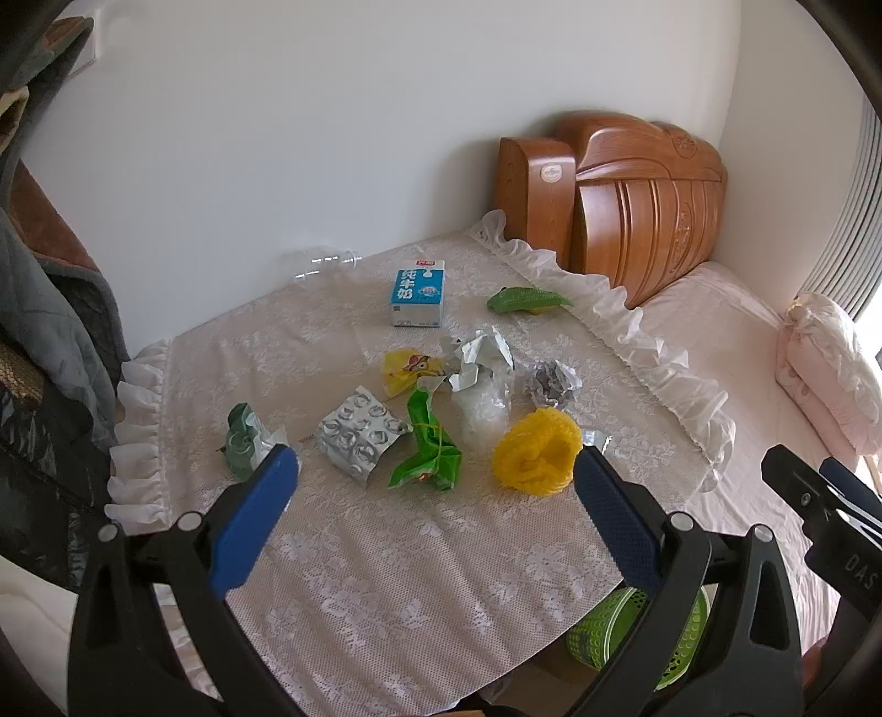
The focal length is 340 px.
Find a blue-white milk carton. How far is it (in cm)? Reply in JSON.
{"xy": [418, 292], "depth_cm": 42.6}
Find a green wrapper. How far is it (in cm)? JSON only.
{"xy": [436, 461], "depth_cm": 27.8}
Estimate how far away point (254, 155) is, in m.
0.363
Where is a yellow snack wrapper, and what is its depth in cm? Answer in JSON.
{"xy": [408, 364], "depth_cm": 35.6}
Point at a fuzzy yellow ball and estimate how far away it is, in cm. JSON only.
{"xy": [534, 456], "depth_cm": 26.9}
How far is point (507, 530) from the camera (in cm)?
27.4
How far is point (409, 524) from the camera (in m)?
0.279
